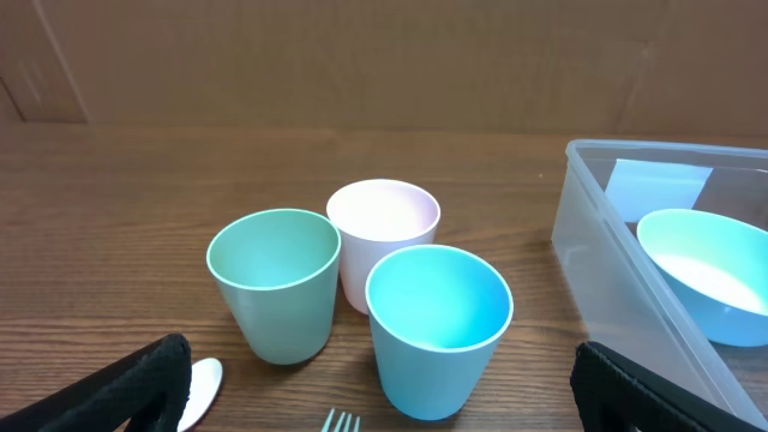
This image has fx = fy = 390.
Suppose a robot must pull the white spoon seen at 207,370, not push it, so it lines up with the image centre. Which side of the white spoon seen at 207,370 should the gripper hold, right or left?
right
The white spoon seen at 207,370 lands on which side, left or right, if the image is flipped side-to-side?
right
